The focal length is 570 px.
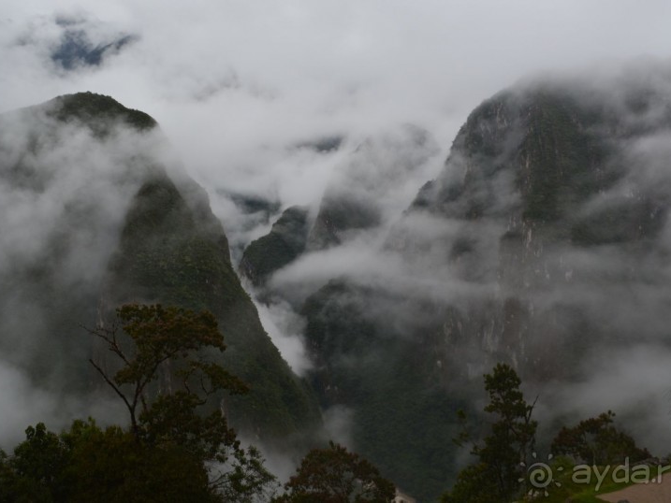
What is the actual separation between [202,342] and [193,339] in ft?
0.84

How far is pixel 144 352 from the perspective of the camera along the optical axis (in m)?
14.4

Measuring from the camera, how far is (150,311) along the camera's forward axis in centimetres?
1497

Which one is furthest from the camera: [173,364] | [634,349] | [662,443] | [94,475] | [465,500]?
[634,349]

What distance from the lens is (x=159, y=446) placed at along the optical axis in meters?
14.5

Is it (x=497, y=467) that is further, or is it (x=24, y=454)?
(x=497, y=467)

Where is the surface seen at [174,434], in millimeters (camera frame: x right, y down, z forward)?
(-4181, 4748, 14611)

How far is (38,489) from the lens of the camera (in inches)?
560

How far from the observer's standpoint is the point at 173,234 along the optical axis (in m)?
72.7

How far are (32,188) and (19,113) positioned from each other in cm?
1213

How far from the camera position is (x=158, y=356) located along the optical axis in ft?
47.4

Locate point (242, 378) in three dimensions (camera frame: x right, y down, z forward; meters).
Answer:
(-11.01, 15.04, 66.98)

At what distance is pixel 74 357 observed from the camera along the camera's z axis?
64156 millimetres

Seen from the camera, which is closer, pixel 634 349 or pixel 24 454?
pixel 24 454

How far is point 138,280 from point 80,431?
172 feet

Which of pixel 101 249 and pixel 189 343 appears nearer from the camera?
pixel 189 343

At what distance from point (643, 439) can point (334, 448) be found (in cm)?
4758

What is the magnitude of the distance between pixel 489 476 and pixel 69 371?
176ft

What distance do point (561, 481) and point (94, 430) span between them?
47.8 ft

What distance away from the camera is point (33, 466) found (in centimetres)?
1493

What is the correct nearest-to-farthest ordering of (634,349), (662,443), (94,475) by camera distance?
(94,475), (662,443), (634,349)

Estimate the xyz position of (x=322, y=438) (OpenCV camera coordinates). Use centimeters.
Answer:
(-184, 2572, 7810)

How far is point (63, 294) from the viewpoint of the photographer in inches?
2719
